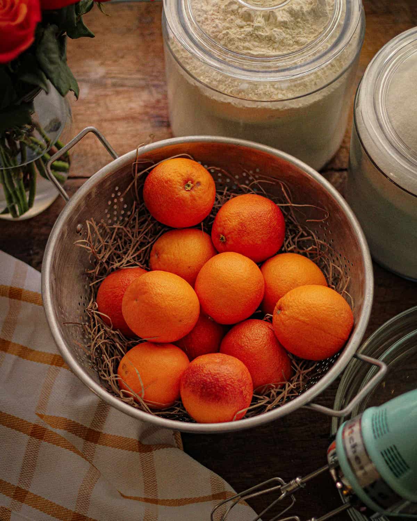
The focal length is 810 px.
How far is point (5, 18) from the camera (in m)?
0.62
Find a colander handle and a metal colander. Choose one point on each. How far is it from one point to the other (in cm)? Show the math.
Colander handle: at (361, 392), depth ≈ 69.4 cm
Metal colander: at (115, 208), depth ≈ 85.5 cm
Gap in the image plane ≈ 28.4 cm
Depth gap = 85.5 − 69.4 = 16.1 cm
Distance = √(gap in the image plane² + depth gap²) = √(28.4² + 16.1²) = 32.6 cm
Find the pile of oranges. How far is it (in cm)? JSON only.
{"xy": [217, 302], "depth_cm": 77.4}
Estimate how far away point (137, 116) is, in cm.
98.8
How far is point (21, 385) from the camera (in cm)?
86.8
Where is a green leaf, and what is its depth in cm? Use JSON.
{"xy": [56, 61], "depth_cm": 70.3}
